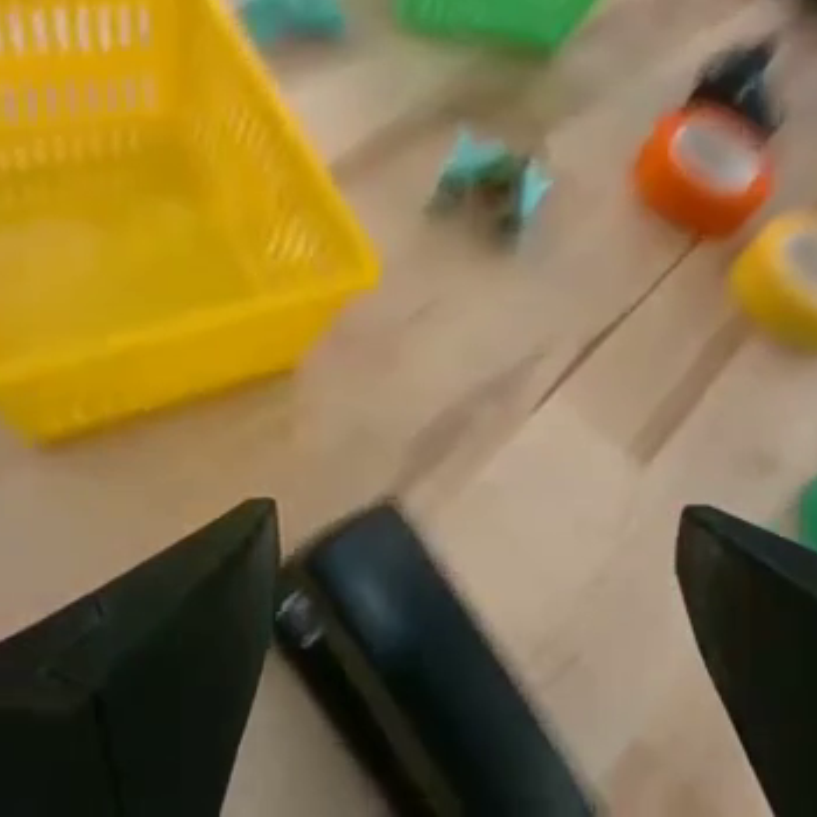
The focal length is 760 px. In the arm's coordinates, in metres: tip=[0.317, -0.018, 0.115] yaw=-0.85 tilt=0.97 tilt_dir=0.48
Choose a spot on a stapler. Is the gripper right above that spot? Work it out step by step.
Stapler: at (407, 654)
Spot straight below the gripper: (359, 657)
Error right in the image ≈ 0.011 m
Error up in the image ≈ 0.001 m
Image right, in the arm's axes = (cos(yaw), sin(yaw)) = (cos(-0.85), sin(-0.85)) = (0.660, -0.751)
Image up, in the arm's axes = (-sin(yaw), cos(yaw)) = (0.751, 0.660)
Move = error right × image right + error up × image up = 0.011 × (0.660, -0.751) + 0.001 × (0.751, 0.660) = (0.008, -0.008) m
New position = tip + move = (0.317, -0.018) + (0.008, -0.008) = (0.325, -0.026) m
Distance to move = √(0.008² + (-0.008)²) = 0.011 m
Lined up (within 0.02 m)? 0.011 < 0.02, so yes
